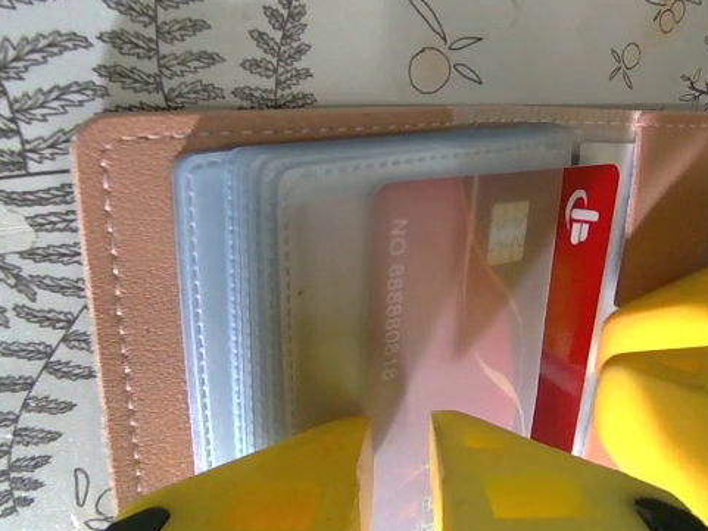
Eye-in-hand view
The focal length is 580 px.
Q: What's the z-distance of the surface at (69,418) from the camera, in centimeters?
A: Approximately 8.8 cm.
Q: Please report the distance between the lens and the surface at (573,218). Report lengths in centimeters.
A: Somewhere near 10.6 cm.
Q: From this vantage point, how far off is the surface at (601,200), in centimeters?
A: I'd say 10.8 cm.
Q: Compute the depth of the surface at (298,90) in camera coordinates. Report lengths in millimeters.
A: The camera is 87 mm from the surface at (298,90).
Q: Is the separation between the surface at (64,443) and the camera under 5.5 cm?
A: No
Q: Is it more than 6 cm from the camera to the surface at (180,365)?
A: Yes
